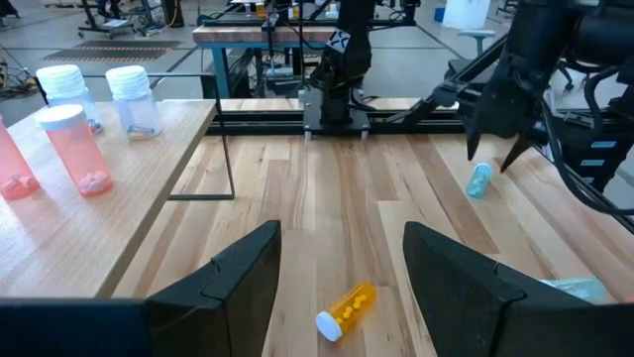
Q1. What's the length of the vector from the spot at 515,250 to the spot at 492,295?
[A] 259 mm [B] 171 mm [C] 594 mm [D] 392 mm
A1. [D] 392 mm

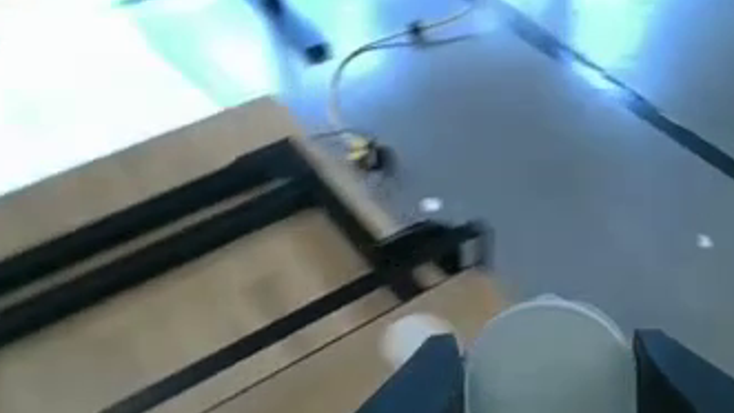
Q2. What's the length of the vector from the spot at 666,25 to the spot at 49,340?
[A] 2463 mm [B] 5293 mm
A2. [A] 2463 mm

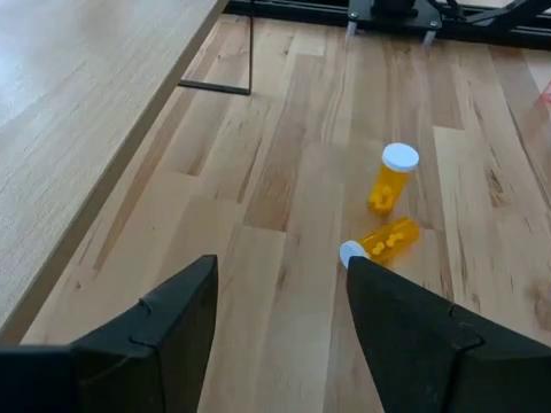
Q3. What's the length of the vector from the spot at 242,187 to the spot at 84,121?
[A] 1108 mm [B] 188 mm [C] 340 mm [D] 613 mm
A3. [B] 188 mm

